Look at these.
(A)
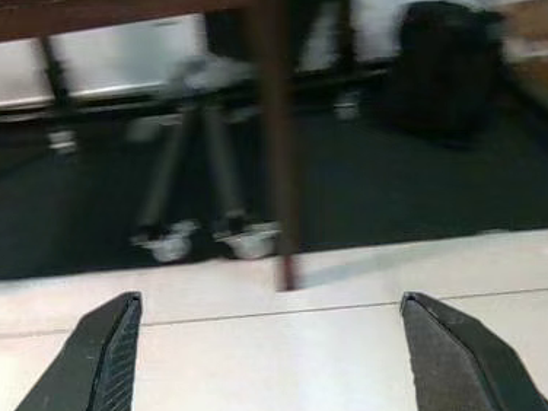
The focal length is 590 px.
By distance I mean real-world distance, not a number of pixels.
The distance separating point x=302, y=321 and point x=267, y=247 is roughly 0.204m.
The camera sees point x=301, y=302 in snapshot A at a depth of 1.178m.
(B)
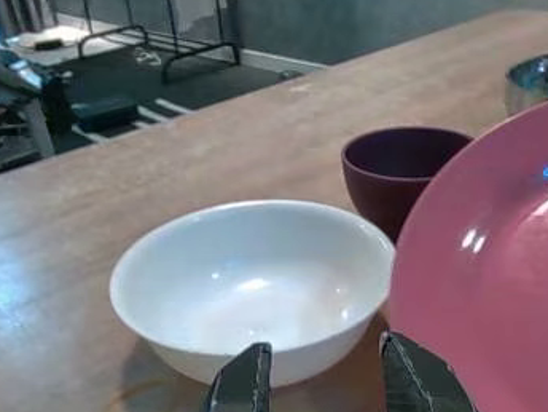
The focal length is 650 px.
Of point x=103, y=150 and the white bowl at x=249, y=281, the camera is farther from point x=103, y=150.
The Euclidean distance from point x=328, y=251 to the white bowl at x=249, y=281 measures 0.052m.
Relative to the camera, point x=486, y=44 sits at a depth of 0.922m.
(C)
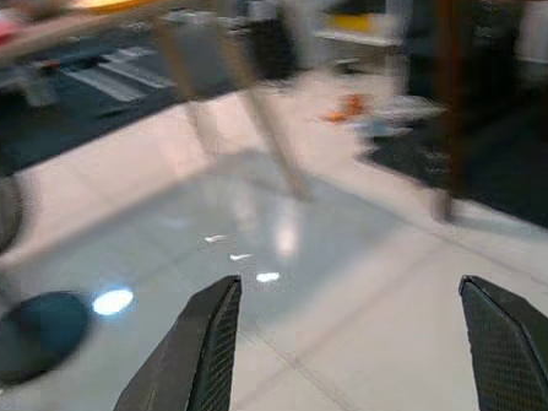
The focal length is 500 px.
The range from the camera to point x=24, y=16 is 1.152m.
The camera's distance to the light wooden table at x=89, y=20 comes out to 1.039m.
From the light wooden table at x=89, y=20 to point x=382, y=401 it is 0.960m.
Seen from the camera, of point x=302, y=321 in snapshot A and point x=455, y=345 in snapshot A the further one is point x=302, y=321 in snapshot A.
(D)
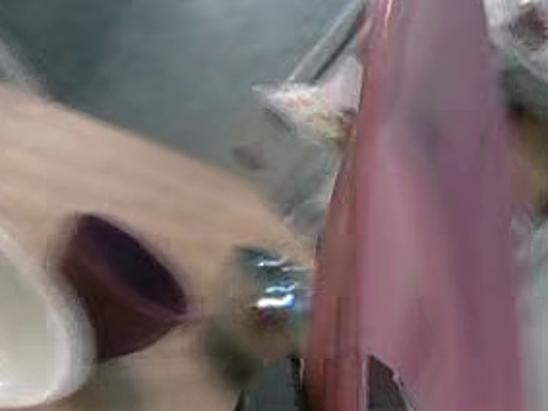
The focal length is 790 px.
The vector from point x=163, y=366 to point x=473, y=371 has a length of 0.355m.
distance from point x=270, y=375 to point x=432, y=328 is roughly 0.100m
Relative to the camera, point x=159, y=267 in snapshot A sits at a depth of 1.300m.
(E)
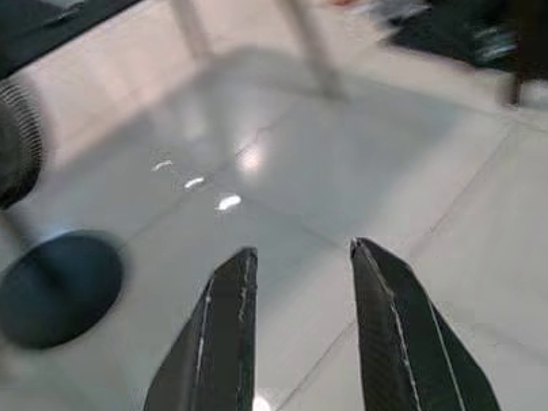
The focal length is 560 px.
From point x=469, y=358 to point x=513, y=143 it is 1.248m.
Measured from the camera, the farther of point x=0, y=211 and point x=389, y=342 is point x=0, y=211.
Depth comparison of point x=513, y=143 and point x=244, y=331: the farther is point x=513, y=143.
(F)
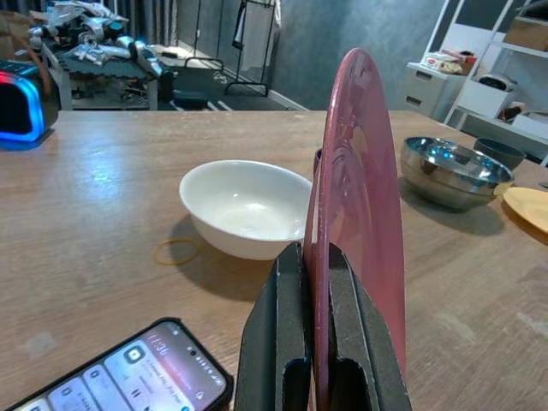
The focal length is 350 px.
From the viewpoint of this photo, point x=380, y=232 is 0.195m away.
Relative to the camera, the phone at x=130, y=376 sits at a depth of 0.196m.
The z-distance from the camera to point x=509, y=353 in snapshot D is 0.216m.
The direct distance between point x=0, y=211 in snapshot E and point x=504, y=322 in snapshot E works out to 0.878m.
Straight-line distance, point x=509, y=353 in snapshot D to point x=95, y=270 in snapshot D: 0.266m.
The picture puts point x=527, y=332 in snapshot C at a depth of 0.082m.
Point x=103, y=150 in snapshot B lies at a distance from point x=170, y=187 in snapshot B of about 0.138m.
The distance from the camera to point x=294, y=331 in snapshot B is 0.352m.
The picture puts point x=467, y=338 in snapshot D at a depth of 0.199m.
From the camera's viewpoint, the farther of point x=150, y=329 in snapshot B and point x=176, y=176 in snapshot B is point x=176, y=176 in snapshot B.
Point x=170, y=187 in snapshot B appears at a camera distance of 0.564m.
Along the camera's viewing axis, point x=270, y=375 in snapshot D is 0.090m out.
